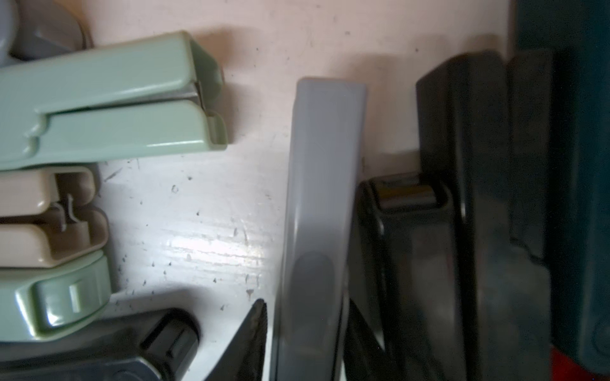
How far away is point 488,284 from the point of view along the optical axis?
0.071 metres

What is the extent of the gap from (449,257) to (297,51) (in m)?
0.093

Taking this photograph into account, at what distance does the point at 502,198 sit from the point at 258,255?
0.098m

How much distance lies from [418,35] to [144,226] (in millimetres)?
150

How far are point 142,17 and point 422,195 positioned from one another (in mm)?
133

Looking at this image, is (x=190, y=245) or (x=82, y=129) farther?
(x=190, y=245)

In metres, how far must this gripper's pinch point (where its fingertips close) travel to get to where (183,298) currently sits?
0.065

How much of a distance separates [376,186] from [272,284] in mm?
69

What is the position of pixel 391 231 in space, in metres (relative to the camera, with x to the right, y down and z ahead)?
(0.028, 0.013, 0.069)

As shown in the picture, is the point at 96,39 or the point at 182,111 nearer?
the point at 182,111

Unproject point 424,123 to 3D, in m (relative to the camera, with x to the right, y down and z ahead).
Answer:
(0.047, -0.023, 0.083)

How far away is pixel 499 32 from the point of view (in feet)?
0.283

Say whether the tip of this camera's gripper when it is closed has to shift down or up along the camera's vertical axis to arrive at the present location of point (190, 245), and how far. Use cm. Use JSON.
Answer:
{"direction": "up", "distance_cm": 2.4}

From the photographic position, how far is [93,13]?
0.094m

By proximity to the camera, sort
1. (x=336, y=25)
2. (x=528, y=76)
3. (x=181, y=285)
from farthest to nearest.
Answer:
1. (x=181, y=285)
2. (x=336, y=25)
3. (x=528, y=76)

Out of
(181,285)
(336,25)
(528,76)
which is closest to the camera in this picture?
(528,76)

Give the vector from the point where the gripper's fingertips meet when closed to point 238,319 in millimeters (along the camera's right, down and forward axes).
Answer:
(-34, 13, 16)

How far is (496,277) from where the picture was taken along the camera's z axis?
0.071 m

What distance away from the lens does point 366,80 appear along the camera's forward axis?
0.092 meters

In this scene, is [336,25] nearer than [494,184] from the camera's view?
No

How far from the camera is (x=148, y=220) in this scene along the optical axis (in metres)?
0.106

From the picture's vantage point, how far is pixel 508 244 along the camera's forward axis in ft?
0.231

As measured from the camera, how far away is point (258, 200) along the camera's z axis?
10.1 centimetres

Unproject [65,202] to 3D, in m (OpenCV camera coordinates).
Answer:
(-0.104, 0.006, 0.093)

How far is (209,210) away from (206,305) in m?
0.047

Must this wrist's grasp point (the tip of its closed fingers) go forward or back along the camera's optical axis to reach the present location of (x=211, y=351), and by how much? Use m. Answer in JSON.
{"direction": "forward", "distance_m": 0.019}

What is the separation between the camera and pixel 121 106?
0.079m
